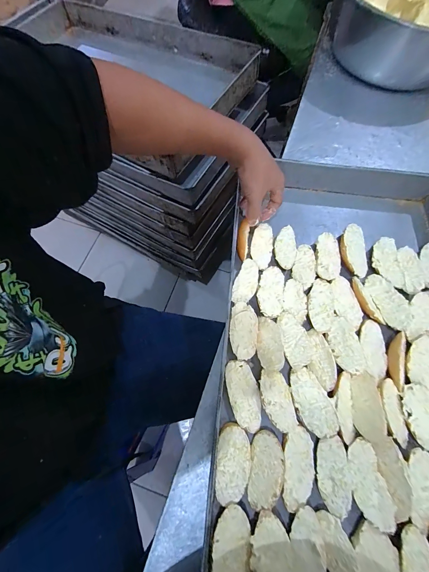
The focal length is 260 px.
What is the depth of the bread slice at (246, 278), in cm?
42.4
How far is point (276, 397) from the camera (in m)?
0.355
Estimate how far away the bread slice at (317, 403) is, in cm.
35.5
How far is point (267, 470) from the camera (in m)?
0.324
